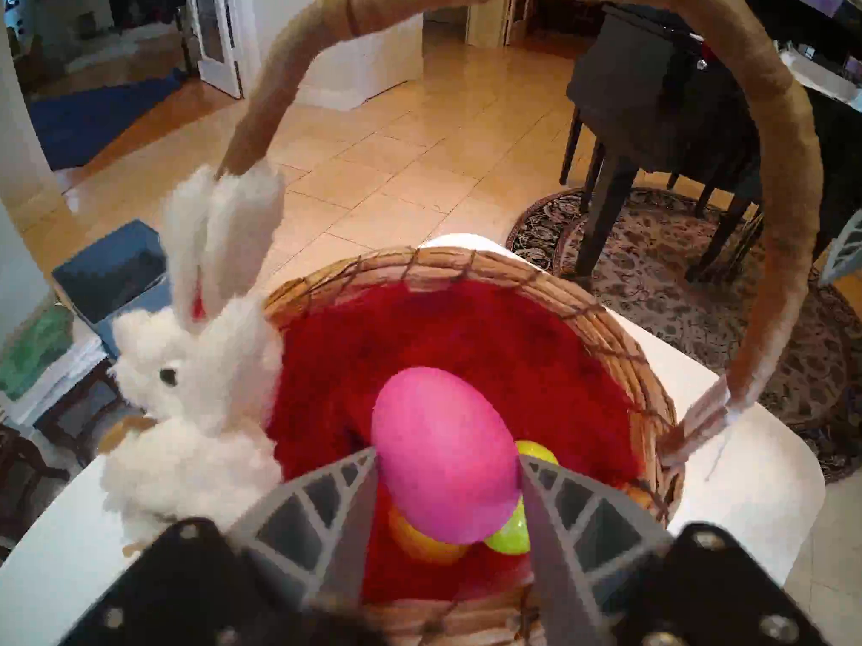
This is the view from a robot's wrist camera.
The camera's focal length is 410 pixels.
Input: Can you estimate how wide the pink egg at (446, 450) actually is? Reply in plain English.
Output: 4.0cm
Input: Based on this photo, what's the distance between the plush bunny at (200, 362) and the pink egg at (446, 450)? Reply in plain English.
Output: Somewhere around 8.0cm.
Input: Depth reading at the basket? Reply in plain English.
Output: 13.1cm, roughly.
